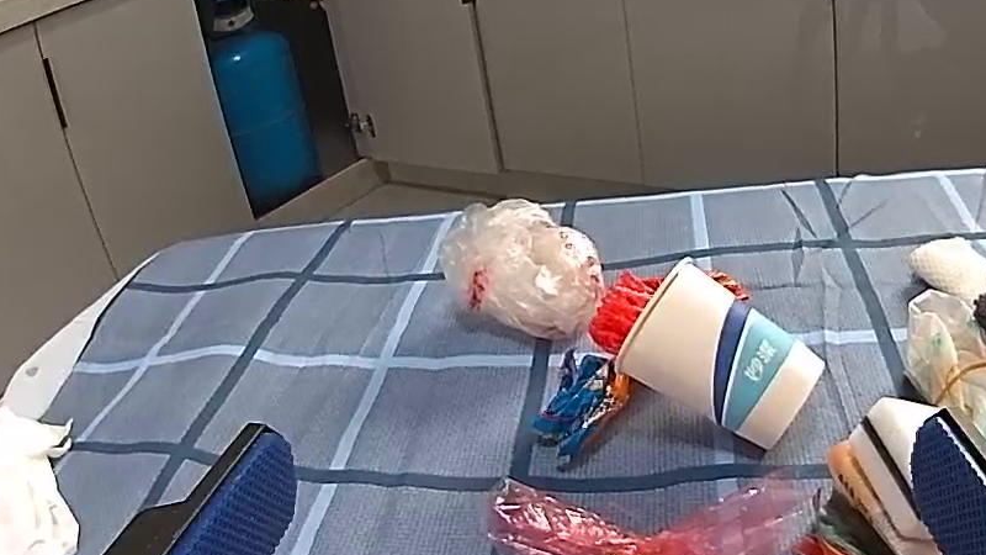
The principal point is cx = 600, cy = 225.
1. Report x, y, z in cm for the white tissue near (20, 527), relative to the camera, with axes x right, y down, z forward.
(-33.7, 18.6, 32.1)
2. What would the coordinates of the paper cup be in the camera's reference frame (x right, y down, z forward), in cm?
(5.0, 6.5, 34.8)
